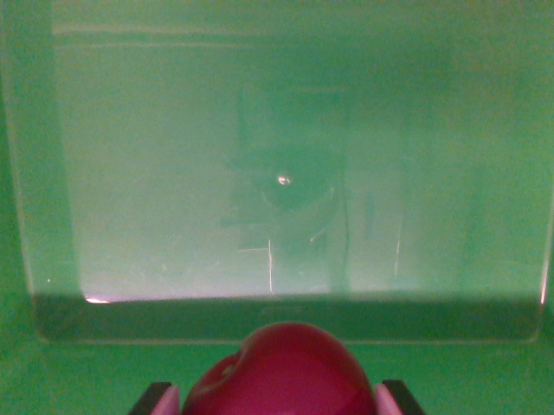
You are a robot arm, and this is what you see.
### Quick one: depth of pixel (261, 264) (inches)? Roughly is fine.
14 in

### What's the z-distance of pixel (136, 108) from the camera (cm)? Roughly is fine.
33 cm

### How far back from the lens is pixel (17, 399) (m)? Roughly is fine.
0.32 m

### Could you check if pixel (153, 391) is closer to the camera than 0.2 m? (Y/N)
Y

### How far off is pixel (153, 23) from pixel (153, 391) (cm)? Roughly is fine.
24 cm

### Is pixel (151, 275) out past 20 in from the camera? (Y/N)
N

